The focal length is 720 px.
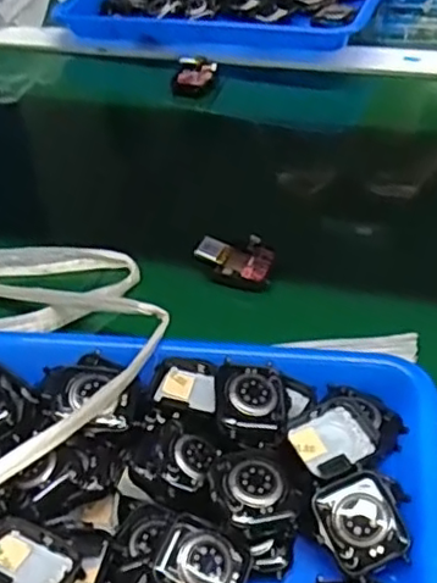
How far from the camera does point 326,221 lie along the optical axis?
105.2 cm

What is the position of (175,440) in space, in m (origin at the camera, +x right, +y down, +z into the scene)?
(-0.021, 0.073, 0.348)

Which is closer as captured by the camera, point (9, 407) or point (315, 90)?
point (9, 407)

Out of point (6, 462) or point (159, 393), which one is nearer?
point (6, 462)

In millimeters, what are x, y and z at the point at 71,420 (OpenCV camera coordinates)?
(-70, 62, 342)

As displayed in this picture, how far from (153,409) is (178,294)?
0.134 metres

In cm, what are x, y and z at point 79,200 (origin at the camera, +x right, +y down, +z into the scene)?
(-47.3, -30.7, 250.4)

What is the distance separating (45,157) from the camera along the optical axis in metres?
2.348

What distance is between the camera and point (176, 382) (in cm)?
38.9

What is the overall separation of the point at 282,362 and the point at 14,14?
0.593 meters

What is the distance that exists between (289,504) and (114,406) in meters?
0.103

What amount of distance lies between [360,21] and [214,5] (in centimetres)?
16.1

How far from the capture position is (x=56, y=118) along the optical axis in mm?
2306

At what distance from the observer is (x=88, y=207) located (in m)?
2.538

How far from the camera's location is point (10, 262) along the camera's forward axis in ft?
1.693

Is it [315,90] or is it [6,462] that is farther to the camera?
[315,90]

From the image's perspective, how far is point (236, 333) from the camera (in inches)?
20.11

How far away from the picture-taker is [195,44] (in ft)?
2.372

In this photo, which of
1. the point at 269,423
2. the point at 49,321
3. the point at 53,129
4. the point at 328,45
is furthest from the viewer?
the point at 53,129

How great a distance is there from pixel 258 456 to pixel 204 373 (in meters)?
0.068

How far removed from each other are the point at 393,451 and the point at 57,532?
0.171 metres

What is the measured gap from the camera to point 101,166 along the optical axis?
8.251 feet

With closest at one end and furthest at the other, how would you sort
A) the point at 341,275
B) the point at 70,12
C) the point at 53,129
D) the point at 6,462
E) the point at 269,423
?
1. the point at 6,462
2. the point at 269,423
3. the point at 70,12
4. the point at 341,275
5. the point at 53,129
